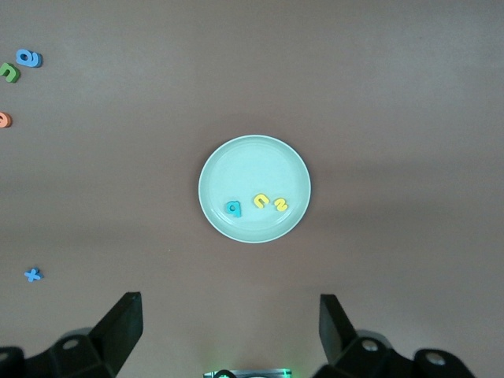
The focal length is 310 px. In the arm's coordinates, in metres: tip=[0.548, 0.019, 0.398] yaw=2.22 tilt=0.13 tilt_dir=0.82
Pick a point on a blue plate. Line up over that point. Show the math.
Blue plate: pixel (253, 165)
Going straight down, the gripper lands at: (240, 169)
Error right in the picture ≈ 0.023 m
Error up in the picture ≈ 0.007 m
Picture right, in the arm's axes = (cos(yaw), sin(yaw)) = (cos(2.22), sin(2.22)) = (-0.605, 0.797)
Picture up, in the arm's axes = (-sin(yaw), cos(yaw)) = (-0.797, -0.605)
Move = error right * picture right + error up * picture up = 0.023 * (-0.605, 0.797) + 0.007 * (-0.797, -0.605) = (-0.019, 0.014) m
New position = tip + move = (0.548, 0.019) + (-0.019, 0.014) = (0.529, 0.033) m
Distance to move = sqrt((-0.019)^2 + 0.014^2) = 0.024 m
Already lined up (within 0.02 m)? 0.024 >= 0.02, so no
